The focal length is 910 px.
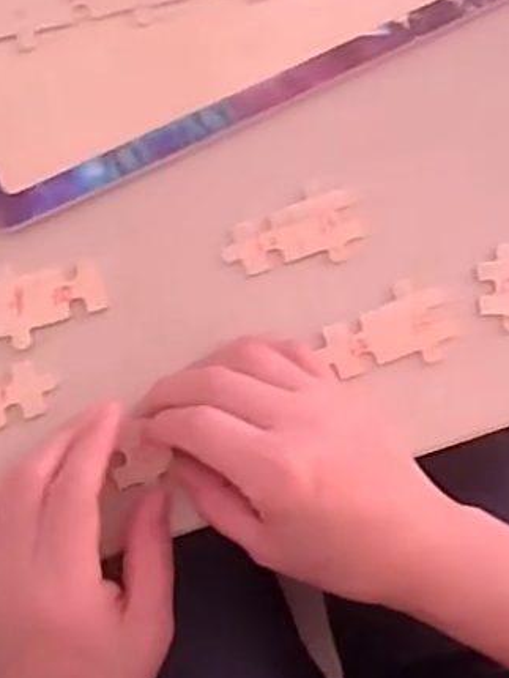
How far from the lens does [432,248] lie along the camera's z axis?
0.407m

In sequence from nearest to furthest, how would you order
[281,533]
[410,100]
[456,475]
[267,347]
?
[281,533], [267,347], [410,100], [456,475]

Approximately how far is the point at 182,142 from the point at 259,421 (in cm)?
14.5

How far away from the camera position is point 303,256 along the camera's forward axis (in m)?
0.409

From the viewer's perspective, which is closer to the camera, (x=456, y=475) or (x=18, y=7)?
(x=18, y=7)

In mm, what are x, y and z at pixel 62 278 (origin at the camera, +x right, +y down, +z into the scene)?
(-85, -27, 408)

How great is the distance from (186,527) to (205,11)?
0.779ft

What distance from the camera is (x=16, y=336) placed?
403 millimetres

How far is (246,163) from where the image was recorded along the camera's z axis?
0.414m

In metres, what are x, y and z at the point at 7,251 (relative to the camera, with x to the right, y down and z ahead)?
(-0.110, -0.039, 0.411)

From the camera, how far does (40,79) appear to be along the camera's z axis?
1.387 feet

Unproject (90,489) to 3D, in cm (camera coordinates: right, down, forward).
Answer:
(-6.2, 5.7, 34.6)

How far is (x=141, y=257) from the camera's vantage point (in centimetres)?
40.9

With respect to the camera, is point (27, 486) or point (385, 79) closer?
point (27, 486)

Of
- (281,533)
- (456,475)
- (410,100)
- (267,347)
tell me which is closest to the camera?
(281,533)

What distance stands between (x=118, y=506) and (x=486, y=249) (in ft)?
0.642

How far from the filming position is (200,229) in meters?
0.410

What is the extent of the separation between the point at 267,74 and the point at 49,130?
0.336ft

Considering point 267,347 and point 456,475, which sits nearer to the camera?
point 267,347

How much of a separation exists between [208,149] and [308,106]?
5.0cm

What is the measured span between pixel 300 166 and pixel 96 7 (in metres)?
0.122

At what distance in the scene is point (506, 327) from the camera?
15.79 inches

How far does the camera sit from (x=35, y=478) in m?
0.352
